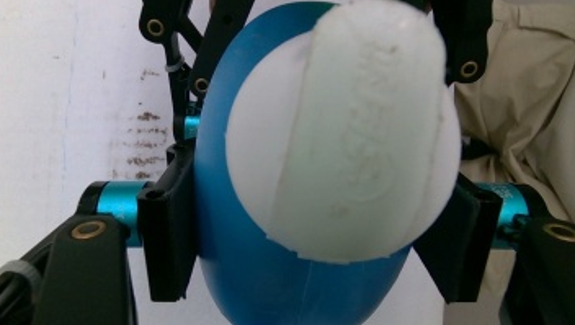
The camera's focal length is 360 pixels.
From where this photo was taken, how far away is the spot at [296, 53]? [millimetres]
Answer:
64 millimetres.
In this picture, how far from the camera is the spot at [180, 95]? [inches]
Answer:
6.3 inches.
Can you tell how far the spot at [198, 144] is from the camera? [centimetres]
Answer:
8.7 centimetres.
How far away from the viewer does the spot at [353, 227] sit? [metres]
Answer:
0.066 metres.
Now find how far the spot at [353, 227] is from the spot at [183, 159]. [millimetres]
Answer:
51 millimetres.
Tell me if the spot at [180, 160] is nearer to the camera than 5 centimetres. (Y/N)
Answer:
N.
